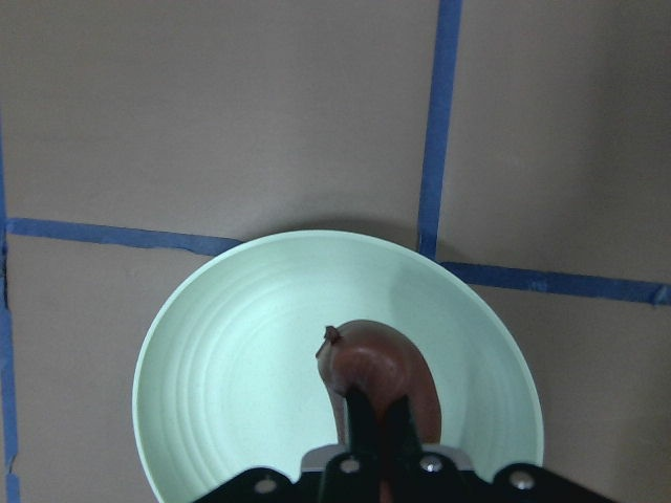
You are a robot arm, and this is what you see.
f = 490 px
Could you tell me how far apart the spot at pixel (620, 254) and the spot at pixel (382, 141) really are?
120 millimetres
Could you tell me how far apart the spot at pixel (237, 149) and the spot at pixel (483, 236) really are?
128 millimetres
Could you tell me how far apart the spot at pixel (228, 64) and the spot at pixel (139, 88) really are?
49 millimetres
Need to know the nearer one: the spot at pixel (297, 486) or the spot at pixel (382, 141).
Looks like the spot at pixel (297, 486).
